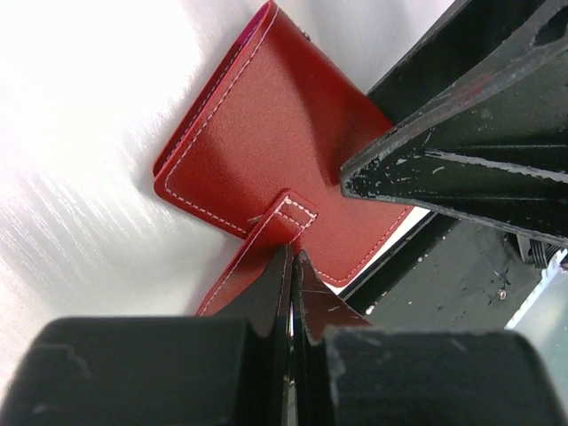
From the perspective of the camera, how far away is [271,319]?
7.5cm

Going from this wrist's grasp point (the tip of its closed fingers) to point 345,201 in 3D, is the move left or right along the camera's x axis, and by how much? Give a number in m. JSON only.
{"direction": "right", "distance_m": 0.024}

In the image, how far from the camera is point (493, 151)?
0.105 m

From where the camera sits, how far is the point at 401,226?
0.201m

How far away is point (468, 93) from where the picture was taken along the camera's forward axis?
93 mm

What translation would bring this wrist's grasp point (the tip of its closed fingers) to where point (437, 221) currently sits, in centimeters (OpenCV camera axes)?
(9.4, -1.4, 7.1)

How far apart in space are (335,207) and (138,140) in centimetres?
8.2

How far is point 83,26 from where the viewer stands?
4.31 inches

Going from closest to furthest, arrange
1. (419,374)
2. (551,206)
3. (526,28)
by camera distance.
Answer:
(419,374) < (526,28) < (551,206)

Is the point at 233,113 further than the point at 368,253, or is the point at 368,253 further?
the point at 368,253

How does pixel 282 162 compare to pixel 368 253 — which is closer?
pixel 282 162

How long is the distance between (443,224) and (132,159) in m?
0.185

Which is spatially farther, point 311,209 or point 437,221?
point 437,221

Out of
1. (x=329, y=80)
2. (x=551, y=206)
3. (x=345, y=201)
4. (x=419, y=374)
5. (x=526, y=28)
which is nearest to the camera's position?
(x=419, y=374)

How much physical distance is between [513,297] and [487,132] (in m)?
0.223

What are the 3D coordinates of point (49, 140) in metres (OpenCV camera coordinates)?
(-0.077, -0.023, 0.110)

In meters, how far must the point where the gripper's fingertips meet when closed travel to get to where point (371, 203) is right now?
0.044

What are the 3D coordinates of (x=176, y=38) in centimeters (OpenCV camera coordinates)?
(-4.0, -6.3, 12.3)

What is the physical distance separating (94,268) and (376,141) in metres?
0.111

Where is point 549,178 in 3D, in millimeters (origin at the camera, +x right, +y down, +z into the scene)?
(78, -10, 102)

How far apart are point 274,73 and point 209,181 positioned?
0.045 metres

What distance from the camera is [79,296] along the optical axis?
0.123 meters

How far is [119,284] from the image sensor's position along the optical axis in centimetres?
12.9

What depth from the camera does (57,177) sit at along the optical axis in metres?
0.113

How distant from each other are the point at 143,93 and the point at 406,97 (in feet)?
0.350

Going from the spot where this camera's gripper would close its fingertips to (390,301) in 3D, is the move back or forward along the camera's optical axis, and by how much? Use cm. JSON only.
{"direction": "forward", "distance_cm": 5.5}

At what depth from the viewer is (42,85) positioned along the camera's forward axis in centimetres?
10.7
